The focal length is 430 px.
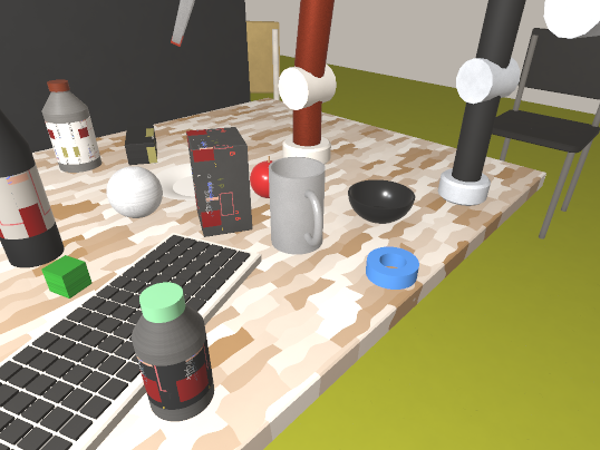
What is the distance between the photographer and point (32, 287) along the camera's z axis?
496 millimetres

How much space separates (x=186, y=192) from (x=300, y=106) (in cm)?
24.1

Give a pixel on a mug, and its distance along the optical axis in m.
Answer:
[297, 204], 0.518 m

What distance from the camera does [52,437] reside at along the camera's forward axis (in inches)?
12.51

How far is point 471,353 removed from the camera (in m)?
1.39

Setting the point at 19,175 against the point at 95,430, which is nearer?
the point at 95,430

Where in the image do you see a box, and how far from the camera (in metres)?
(221, 179), 0.557 metres

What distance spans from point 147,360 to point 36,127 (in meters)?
0.81

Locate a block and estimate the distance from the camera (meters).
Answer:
(67, 276), 0.470 meters

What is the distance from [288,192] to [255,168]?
17.2 cm

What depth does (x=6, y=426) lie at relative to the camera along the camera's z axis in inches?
12.93

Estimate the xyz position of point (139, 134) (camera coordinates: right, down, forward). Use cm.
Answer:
(-29.9, -17.0, 83.5)

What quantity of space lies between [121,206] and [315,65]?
0.38 meters

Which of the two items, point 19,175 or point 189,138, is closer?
point 19,175

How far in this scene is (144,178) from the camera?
1.968 feet

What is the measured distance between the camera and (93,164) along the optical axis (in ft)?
2.57

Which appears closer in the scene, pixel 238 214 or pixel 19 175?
pixel 19 175

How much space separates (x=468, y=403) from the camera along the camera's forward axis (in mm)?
1221

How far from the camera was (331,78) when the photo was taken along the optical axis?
763 millimetres

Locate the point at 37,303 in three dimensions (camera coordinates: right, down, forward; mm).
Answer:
(-280, 84, 473)

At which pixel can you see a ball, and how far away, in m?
(134,192), 0.590 m
